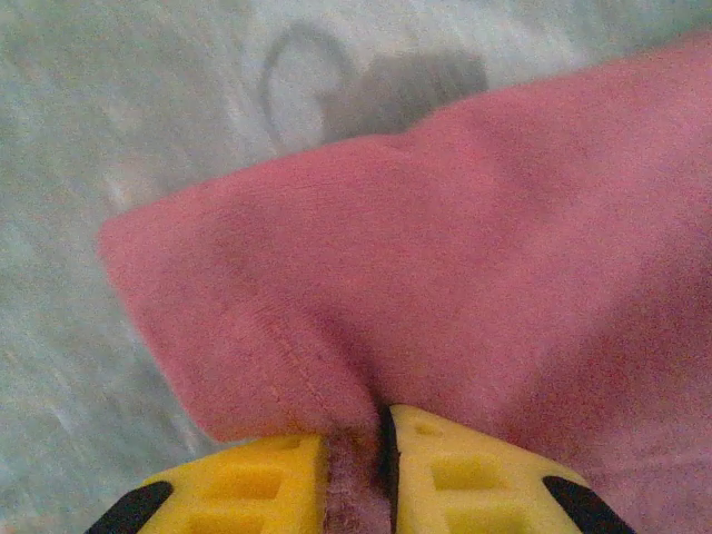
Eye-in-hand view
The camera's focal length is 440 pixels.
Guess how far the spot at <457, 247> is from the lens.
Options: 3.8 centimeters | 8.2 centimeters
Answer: 8.2 centimeters
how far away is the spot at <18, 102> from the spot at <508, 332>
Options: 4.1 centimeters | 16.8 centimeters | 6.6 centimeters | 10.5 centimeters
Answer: 10.5 centimeters
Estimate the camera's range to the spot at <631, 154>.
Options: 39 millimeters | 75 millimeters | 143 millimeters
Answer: 75 millimeters
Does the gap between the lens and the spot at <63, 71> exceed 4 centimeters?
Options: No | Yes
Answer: Yes
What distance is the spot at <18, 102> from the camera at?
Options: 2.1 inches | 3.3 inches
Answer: 3.3 inches
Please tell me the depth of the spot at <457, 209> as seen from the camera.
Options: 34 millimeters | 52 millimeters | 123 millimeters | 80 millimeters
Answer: 80 millimeters
